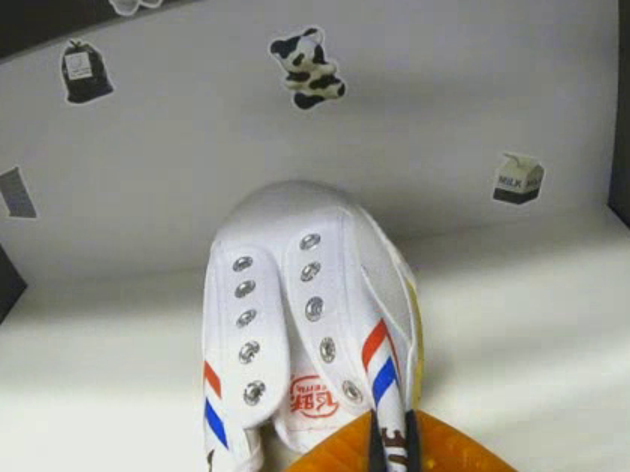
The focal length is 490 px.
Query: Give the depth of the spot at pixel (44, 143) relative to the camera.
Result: ~30.6 cm
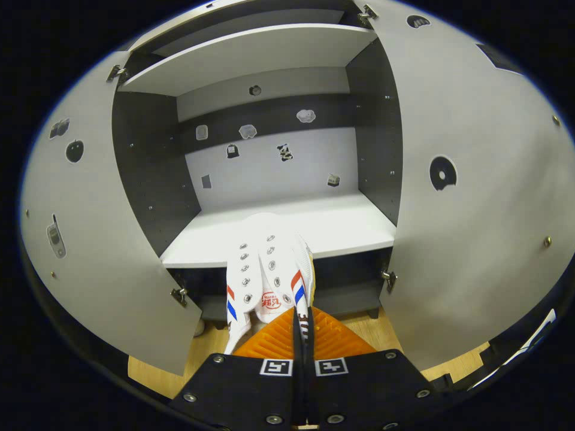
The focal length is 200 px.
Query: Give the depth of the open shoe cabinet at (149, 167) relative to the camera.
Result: ~35.1 cm
